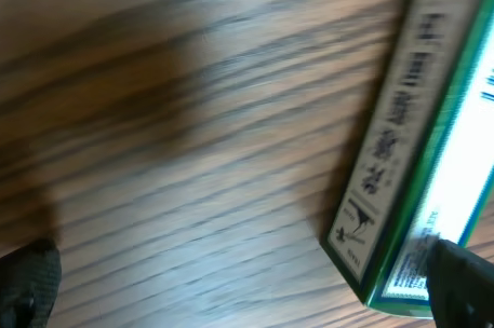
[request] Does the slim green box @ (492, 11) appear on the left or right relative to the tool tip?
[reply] right
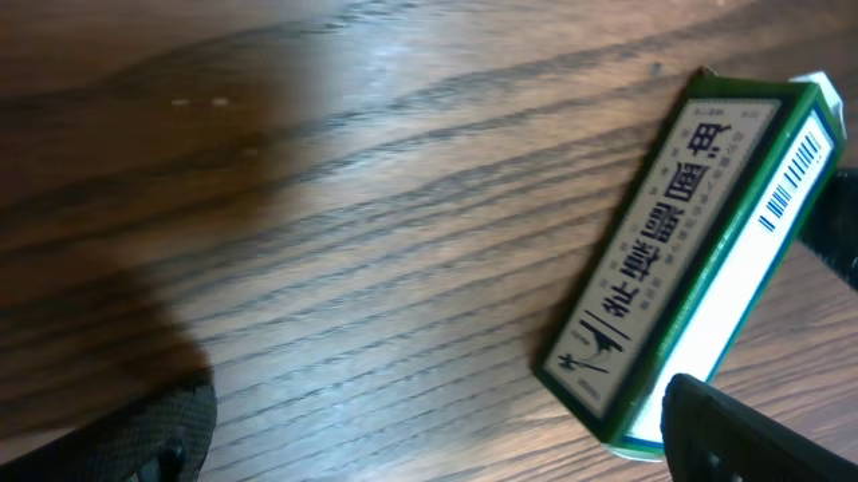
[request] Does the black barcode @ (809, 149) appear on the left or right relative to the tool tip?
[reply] right
